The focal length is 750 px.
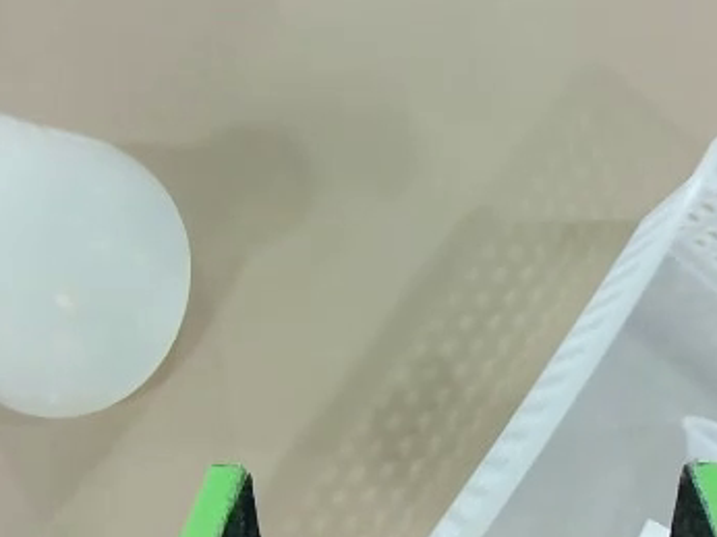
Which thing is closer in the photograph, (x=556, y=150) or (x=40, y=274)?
(x=40, y=274)

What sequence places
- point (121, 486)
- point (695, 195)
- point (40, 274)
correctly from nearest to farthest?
1. point (40, 274)
2. point (695, 195)
3. point (121, 486)

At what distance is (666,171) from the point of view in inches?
12.23

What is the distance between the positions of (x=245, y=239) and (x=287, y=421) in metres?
0.072

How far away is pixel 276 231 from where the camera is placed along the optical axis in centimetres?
29.5

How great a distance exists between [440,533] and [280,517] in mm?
63

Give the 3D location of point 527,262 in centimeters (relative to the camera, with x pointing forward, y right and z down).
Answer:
(30.0, 6.8, -0.3)

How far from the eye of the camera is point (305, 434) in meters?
0.284

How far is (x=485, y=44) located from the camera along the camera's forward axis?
0.312m

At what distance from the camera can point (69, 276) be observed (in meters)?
0.198

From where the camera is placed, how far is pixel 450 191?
0.990 feet

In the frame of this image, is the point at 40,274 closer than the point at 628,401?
Yes

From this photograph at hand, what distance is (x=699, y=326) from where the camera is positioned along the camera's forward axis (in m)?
0.298

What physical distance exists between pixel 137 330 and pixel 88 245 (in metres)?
0.057

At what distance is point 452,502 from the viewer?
0.282 metres

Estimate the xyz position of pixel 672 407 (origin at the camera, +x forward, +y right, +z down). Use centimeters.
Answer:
(29.4, 13.1, 5.9)

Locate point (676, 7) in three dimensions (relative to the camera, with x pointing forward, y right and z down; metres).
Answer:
(0.324, 0.150, -0.126)

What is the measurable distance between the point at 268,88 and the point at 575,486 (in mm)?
205

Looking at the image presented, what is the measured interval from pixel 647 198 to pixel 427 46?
0.115 meters

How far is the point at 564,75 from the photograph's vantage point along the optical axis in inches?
12.32

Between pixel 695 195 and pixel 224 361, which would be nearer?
pixel 695 195

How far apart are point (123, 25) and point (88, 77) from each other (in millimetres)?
27

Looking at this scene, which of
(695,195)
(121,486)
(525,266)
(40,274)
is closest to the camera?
(40,274)
